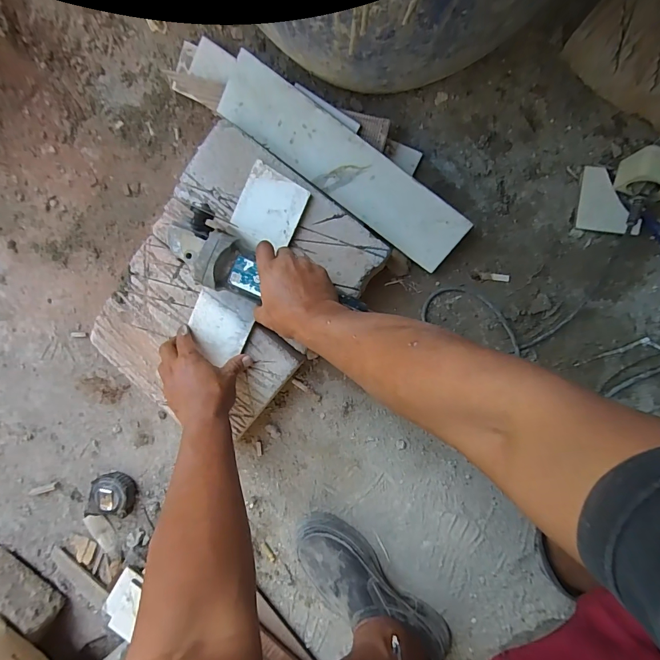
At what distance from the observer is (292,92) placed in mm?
532

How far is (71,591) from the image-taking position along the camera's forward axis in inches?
27.52

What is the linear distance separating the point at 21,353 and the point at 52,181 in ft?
0.999

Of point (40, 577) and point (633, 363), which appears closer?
point (633, 363)

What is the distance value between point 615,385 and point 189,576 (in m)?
0.585

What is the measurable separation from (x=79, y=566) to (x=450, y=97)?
0.988m

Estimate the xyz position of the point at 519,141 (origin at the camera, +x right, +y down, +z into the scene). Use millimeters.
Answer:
(276, -275, 563)

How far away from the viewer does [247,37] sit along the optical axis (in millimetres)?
572

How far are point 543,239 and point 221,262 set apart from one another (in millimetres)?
460

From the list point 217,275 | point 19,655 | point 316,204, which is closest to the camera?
point 217,275

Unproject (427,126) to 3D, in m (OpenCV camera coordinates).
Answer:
(0.142, -0.296, 0.562)

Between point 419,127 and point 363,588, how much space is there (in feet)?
2.194

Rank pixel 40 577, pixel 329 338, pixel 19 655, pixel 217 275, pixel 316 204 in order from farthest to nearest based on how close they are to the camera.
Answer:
pixel 40 577 → pixel 19 655 → pixel 316 204 → pixel 217 275 → pixel 329 338

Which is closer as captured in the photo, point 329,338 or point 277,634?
point 329,338

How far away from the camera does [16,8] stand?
56.2 centimetres

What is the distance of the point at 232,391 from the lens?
0.505 metres

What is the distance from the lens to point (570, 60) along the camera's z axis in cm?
52.6

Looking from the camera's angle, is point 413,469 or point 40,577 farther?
point 40,577

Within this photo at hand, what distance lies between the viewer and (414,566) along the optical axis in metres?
0.600

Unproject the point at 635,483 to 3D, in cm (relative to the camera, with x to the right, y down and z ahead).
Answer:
(13.2, 6.6, 16.7)

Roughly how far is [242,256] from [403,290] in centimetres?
25.4

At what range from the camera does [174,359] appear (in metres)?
0.504

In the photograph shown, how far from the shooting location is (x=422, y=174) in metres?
0.580
